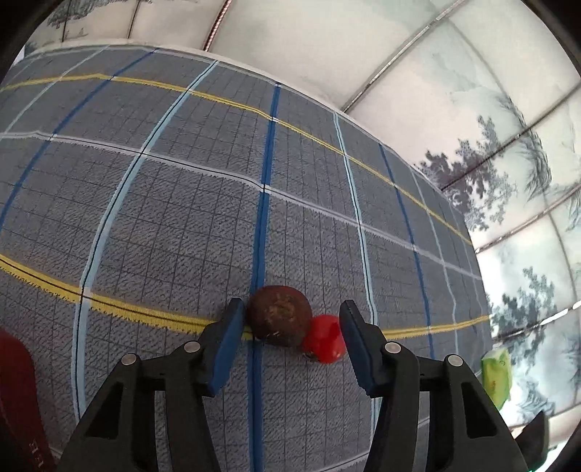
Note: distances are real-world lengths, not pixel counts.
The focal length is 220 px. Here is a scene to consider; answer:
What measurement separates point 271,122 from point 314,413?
260mm

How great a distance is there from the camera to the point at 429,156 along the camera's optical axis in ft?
2.137

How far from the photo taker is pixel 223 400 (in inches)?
3.62

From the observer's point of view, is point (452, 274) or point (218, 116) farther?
point (452, 274)

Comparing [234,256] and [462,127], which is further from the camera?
[462,127]

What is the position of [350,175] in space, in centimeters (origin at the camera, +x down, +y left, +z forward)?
(-8.1, -6.8, 24.3)

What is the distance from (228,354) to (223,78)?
290mm

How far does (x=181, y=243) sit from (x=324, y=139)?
213mm

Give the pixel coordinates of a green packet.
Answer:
(496,374)

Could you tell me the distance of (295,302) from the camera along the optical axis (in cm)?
11.5

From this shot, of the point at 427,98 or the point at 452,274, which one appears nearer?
the point at 452,274

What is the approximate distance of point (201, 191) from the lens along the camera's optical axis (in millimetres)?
138

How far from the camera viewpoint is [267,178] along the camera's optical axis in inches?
6.80

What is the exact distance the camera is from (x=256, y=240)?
0.144 m

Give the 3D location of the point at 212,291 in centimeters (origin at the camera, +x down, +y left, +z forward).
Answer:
(2.5, 4.4, 11.6)

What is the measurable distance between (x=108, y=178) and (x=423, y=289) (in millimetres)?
322

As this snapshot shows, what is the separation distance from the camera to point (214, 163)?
15.2 cm

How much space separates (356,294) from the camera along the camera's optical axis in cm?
17.0
